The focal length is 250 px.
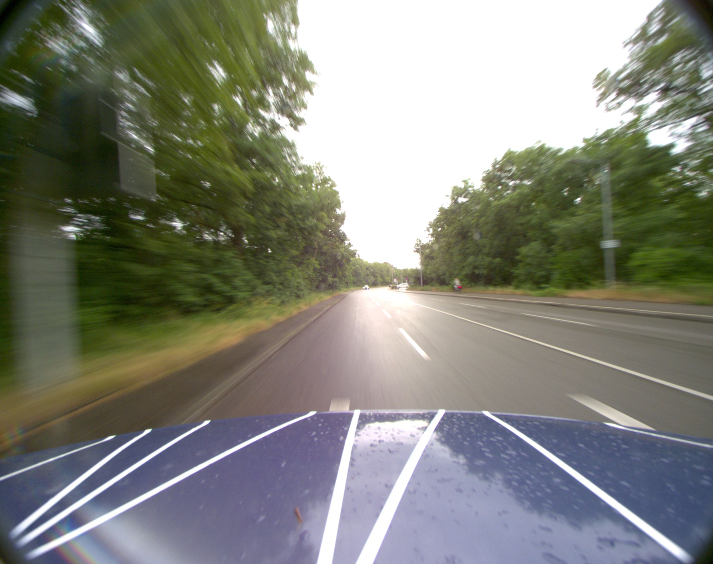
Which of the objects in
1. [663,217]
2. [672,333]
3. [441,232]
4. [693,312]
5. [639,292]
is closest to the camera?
[672,333]

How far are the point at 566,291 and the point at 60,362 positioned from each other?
25.2m

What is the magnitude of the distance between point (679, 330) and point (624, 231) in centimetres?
1230

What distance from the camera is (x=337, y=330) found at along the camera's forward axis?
8.87 m

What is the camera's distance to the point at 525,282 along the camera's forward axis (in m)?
24.3

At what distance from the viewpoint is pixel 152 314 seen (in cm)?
899

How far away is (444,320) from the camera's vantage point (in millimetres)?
10471

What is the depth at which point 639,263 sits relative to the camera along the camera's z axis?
13.4 m

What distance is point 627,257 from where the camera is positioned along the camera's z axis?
1685 centimetres

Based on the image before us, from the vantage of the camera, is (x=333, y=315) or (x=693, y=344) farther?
(x=333, y=315)

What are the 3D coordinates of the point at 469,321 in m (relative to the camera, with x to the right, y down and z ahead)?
(4.48, 1.47, 10.05)

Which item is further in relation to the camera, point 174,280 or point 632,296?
point 632,296

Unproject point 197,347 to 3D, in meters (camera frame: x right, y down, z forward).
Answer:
(-3.79, 1.49, 5.94)

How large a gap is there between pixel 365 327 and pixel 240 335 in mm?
4327

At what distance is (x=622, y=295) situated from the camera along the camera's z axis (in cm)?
1280

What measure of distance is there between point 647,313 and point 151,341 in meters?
16.7

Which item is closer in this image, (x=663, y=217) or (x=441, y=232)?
(x=663, y=217)

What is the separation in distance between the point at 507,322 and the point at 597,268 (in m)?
13.5

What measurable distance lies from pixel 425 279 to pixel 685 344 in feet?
151

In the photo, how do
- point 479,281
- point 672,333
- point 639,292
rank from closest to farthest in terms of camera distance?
point 672,333 < point 639,292 < point 479,281

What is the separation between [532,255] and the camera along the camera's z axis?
66.0ft

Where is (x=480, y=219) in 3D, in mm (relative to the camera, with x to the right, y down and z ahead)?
(15012, -7912, 30510)

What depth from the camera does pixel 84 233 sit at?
1105cm
